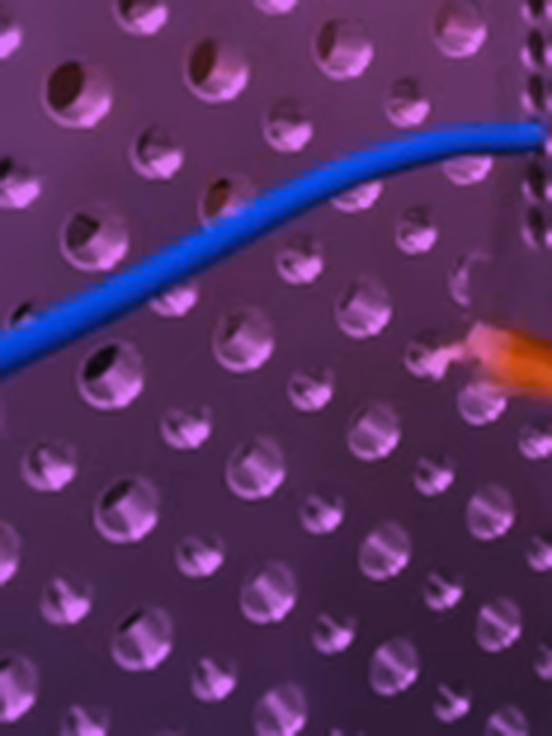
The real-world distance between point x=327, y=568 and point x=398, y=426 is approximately 24 mm.
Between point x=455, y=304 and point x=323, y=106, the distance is 41 mm.
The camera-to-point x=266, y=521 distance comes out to 218 mm.
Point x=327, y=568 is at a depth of 226 mm.
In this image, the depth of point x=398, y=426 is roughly 225 mm.
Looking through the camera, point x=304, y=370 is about 217 mm away.
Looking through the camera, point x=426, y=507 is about 231 mm away.
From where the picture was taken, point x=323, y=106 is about 201 mm away.
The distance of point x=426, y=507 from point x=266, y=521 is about 28 mm.
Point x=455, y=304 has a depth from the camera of 222 mm.
